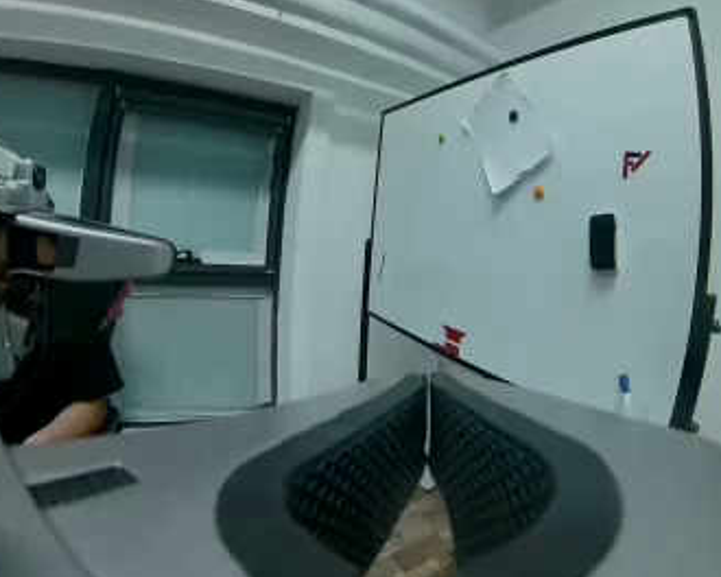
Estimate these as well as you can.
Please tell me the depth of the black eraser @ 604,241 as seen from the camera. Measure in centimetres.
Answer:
55
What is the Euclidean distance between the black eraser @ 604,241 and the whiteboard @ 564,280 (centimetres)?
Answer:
14
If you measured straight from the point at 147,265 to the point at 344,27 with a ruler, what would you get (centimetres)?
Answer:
133
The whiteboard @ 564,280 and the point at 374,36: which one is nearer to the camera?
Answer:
whiteboard @ 564,280
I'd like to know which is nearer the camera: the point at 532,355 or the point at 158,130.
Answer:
point at 532,355
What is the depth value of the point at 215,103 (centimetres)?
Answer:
136
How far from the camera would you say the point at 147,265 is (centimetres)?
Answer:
22
